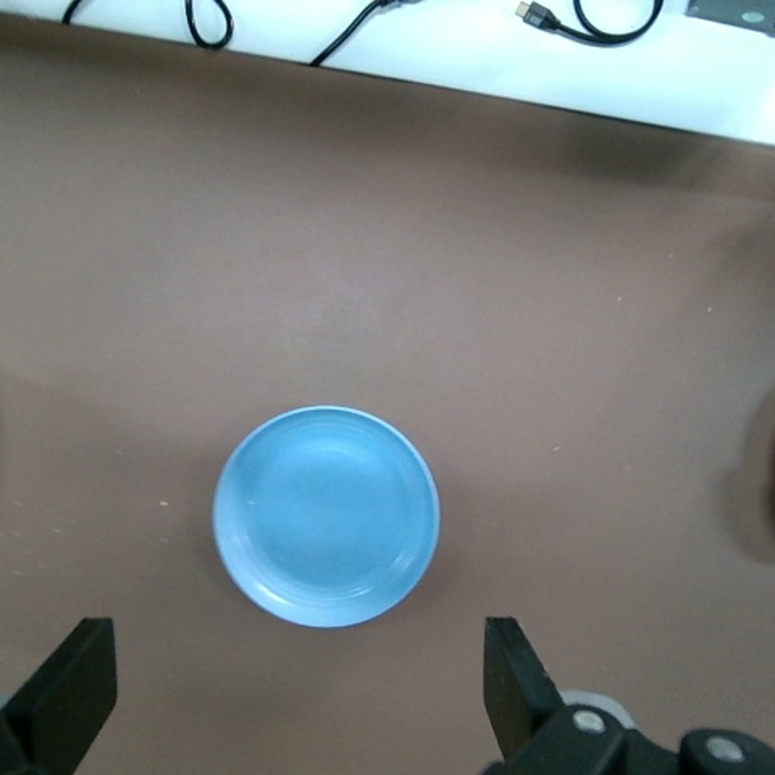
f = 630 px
**In this image, is the blue plate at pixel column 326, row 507 less than 36 inches from the tips of the fingers?
A: Yes
B: No**
A

